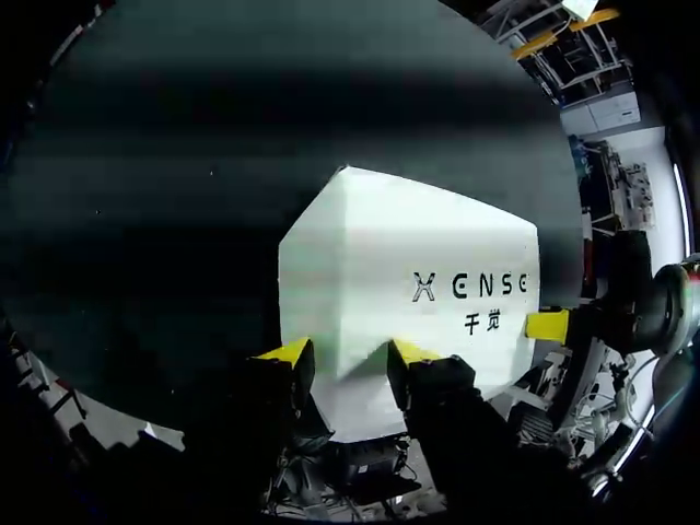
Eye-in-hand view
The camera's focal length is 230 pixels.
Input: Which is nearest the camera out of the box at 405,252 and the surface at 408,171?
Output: the box at 405,252
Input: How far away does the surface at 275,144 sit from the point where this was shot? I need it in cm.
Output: approximately 13.1 cm
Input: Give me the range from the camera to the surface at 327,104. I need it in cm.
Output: approximately 14.3 cm
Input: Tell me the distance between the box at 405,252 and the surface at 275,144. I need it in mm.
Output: approximately 105 mm
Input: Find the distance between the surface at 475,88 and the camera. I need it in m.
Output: approximately 0.209 m
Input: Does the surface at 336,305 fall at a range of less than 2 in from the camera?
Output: no
